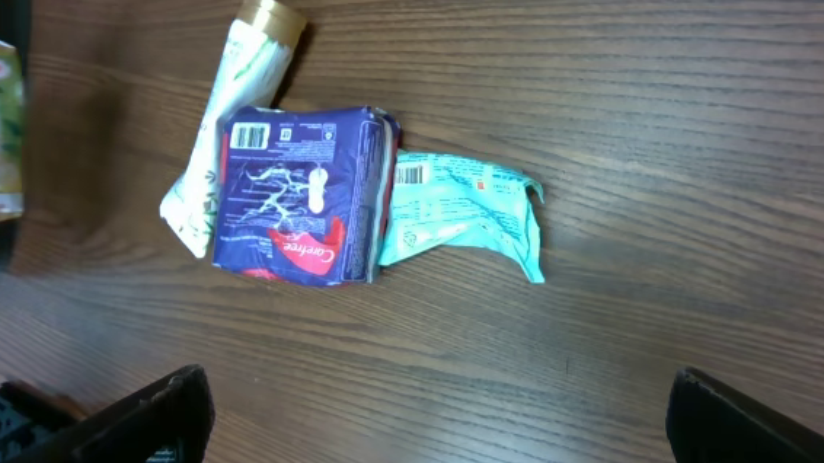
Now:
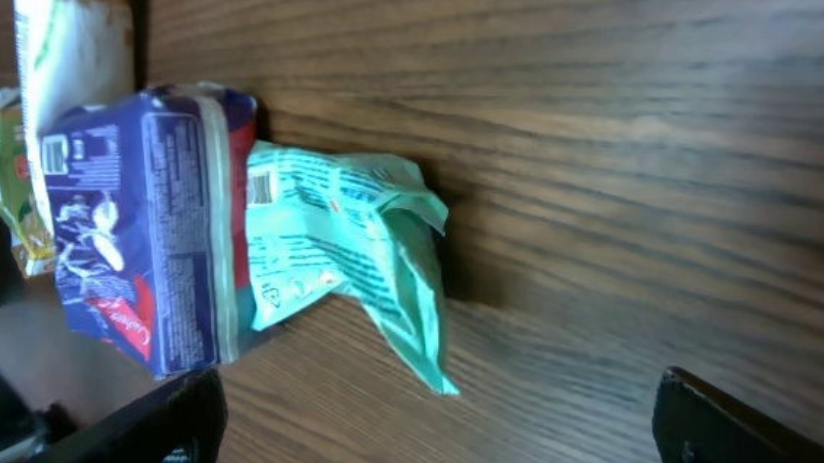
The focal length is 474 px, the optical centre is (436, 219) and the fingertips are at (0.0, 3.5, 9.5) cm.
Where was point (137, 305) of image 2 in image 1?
[326, 235]
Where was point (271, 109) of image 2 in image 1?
[407, 131]
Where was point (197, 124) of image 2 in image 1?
[383, 132]
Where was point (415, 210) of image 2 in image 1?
[535, 188]
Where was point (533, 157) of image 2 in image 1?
[578, 174]
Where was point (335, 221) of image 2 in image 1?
[479, 194]
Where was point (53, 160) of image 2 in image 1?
[248, 139]
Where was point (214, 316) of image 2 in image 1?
[370, 250]
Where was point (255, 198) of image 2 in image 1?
[405, 180]
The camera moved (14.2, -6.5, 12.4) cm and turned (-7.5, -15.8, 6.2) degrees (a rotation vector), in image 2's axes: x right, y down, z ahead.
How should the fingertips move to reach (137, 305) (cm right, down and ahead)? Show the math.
Same point in image 1: (326, 235)
Lens distortion: small
Corrected for the turn = (326, 235) rotated by (7.5, 15.8, -6.2) degrees = (457, 177)
Shift in x = 457 - 137 = 320 px
Pixels from centre = 457 - 436 = 21 px
Depth = (focal length * move right - pixels from centre * move ahead) / shift = (474 * 14.2 - 21 * 12.4) / 320 = (6730.8 - 260.4) / 320 = 6470.4 / 320 = 20.2 cm
Right of the camera: about -12.9 cm
Down from the camera: about 3.7 cm
Offset = (right, down, depth) - fingertips = (-12.9, 3.7, 20.2) - (0.0, 3.5, 9.5) = (-12.9, 0.2, 10.7) cm
Is that point where the fingertips would close? no
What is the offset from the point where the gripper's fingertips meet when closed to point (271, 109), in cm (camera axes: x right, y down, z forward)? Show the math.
Same point in image 1: (407, 131)
Lens distortion: small
Corrected for the turn = (407, 131) rotated by (7.5, 15.8, -6.2) degrees = (527, 59)
Shift in x = 527 - 271 = 256 px
Pixels from centre = 527 - 436 = 91 px
Depth = (focal length * move right - pixels from centre * move ahead) / shift = (474 * 14.2 - 91 * 12.4) / 256 = (6730.8 - 1128.4) / 256 = 5602.4 / 256 = 21.9 cm
Right of the camera = (x - centre x) * depth / focal length = (271 - 436) * 21.9 / 474 = -7.6 cm
Down from the camera = (y - centre y) * depth / focal length = (109 - 219) * 21.9 / 474 = -5.1 cm
Offset = (right, down, depth) - fingertips = (-7.6, -5.1, 21.9) - (0.0, 3.5, 9.5) = (-7.6, -8.6, 12.4) cm
Is that point where the fingertips would close? no
